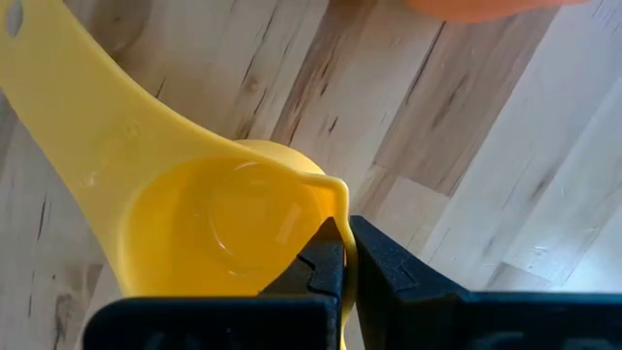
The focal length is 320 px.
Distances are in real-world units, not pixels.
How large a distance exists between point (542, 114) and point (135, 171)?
16.7cm

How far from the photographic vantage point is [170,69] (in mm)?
119

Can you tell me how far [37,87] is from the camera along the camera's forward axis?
0.280 ft

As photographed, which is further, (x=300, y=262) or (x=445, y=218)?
(x=445, y=218)

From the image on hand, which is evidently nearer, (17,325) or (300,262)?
(300,262)

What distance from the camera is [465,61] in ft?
0.434

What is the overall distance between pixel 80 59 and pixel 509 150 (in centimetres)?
16.6

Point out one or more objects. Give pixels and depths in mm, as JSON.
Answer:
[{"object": "yellow cup", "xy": [210, 228], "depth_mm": 124}]

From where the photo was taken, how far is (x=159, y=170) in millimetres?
89

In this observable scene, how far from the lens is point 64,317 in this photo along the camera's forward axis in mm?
140

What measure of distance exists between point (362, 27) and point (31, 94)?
0.110 m

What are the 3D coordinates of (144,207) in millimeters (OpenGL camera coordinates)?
(-54, -10, -98)

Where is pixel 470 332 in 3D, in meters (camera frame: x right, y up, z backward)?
(0.018, -0.018, -0.036)

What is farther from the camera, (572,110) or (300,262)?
(572,110)

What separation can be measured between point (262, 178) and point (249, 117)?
2.6 cm

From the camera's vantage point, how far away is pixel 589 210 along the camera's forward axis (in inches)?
6.32

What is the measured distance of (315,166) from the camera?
0.438 ft

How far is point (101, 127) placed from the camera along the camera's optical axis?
0.281 feet
